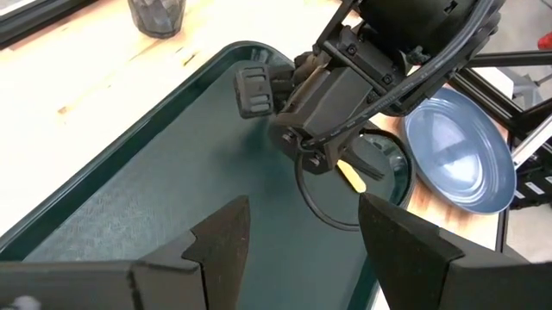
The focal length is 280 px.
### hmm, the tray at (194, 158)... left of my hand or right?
left

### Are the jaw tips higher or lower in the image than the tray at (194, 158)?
lower

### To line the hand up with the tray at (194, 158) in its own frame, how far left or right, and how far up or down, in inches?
left 4.6, down 2.5

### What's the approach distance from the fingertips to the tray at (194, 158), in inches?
9.2

